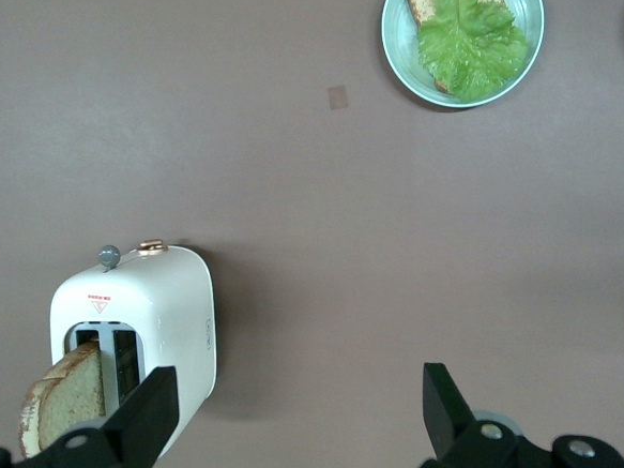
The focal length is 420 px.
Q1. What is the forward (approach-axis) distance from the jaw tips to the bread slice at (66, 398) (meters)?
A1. around 0.215 meters

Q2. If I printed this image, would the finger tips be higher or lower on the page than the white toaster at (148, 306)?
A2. lower

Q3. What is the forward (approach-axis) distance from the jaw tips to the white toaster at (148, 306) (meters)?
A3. around 0.262 meters

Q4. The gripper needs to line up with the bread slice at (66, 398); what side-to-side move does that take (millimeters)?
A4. left by 239 millimeters

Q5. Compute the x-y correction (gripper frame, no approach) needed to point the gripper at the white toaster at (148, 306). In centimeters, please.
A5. left by 17.8 centimeters / down by 5.6 centimeters

